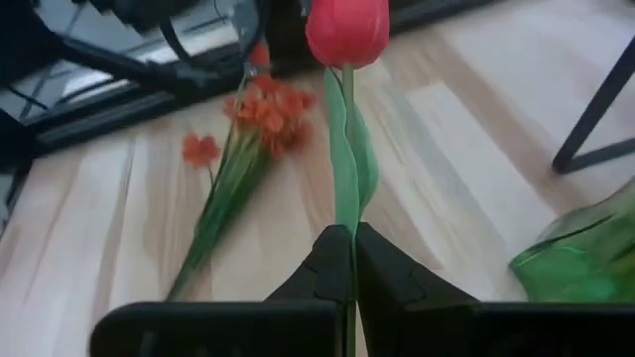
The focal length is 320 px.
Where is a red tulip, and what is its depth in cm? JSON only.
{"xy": [349, 24], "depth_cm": 10.2}
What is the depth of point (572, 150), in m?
0.23
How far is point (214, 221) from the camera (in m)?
0.27
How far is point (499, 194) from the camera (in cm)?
24.9
